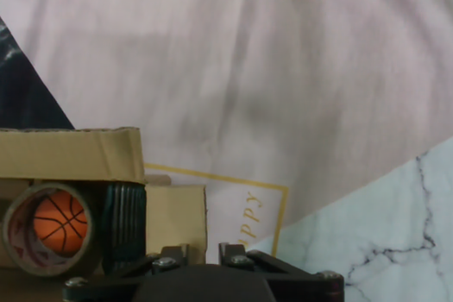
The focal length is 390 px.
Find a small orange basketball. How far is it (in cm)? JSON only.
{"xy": [60, 224], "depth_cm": 36.1}
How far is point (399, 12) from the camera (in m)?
0.435
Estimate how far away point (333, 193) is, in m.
0.424
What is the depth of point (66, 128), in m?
0.431
